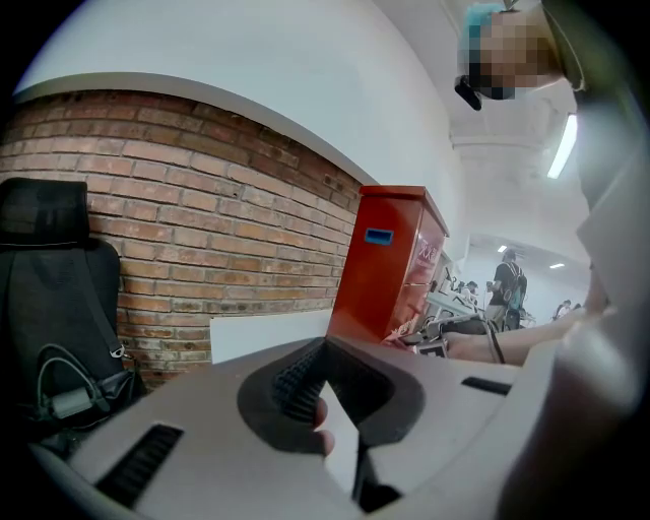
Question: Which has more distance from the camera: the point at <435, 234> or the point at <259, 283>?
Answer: the point at <259, 283>

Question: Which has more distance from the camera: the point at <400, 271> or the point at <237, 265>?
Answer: the point at <237, 265>

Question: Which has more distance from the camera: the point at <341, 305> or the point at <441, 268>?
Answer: the point at <441, 268>

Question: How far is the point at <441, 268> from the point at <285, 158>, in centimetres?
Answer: about 315.3 cm

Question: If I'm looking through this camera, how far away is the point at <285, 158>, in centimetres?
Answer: about 49.6 cm

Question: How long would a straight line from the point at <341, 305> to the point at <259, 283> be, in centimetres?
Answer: about 32.5 cm

